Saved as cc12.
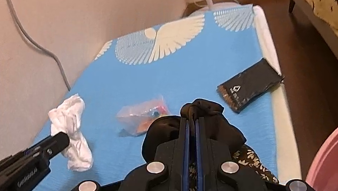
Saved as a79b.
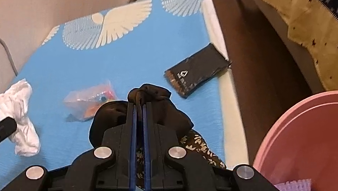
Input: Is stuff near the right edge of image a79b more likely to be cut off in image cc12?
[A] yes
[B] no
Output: A
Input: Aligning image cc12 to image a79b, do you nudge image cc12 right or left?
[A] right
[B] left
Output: B
